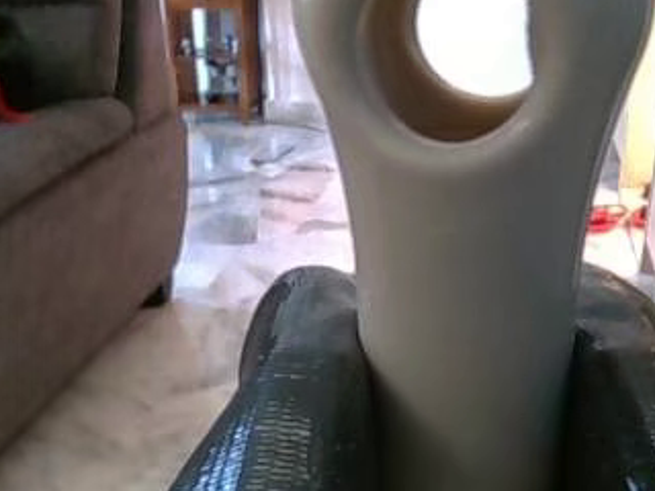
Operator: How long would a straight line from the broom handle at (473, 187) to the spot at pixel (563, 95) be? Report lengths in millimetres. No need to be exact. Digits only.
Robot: 10
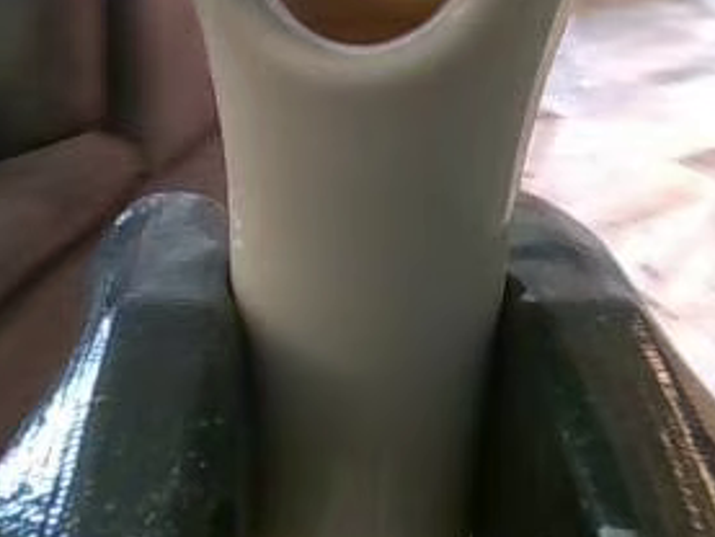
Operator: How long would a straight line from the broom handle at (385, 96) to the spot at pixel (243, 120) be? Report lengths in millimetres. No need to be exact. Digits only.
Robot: 12
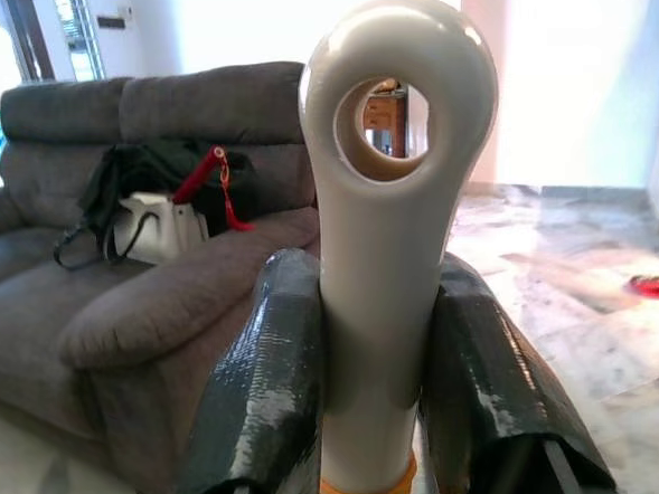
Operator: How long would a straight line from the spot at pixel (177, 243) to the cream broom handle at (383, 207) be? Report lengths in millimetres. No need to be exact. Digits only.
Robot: 1106
